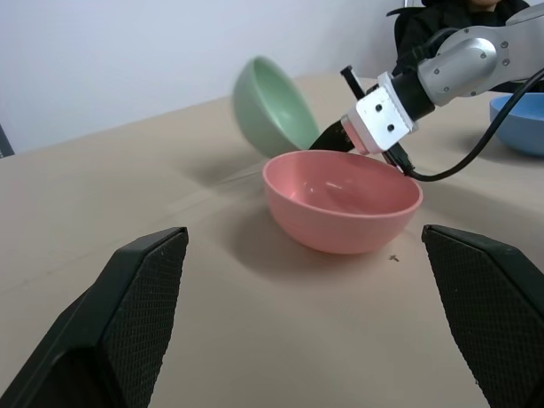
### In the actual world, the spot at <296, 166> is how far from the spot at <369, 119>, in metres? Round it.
Approx. 0.08 metres.

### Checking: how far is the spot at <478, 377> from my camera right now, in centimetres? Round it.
Approx. 7 centimetres.

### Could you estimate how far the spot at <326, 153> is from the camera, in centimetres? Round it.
Approx. 35 centimetres.

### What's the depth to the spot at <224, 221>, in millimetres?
Approx. 355 millimetres.

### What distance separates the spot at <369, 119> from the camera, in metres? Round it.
Approx. 0.32 metres.

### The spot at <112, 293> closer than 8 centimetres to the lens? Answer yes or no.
Yes.

